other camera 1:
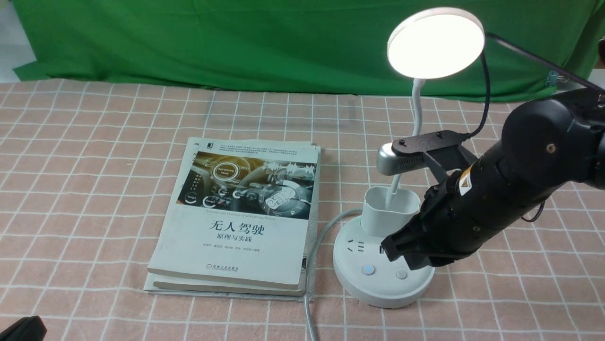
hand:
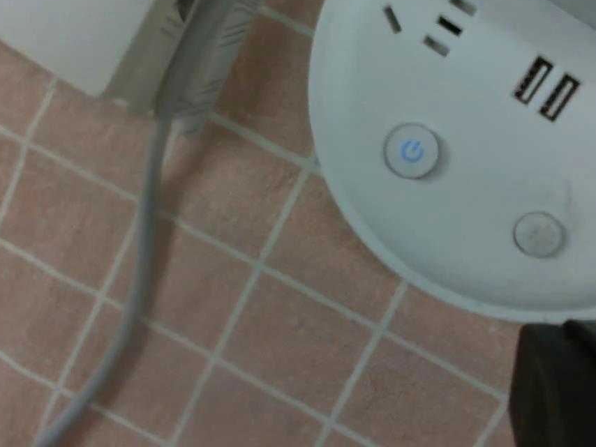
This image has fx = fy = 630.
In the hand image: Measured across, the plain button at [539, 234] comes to 1.4 centimetres.
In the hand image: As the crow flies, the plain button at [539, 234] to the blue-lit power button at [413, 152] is 4.2 centimetres.
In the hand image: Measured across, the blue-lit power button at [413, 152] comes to 1.5 centimetres.
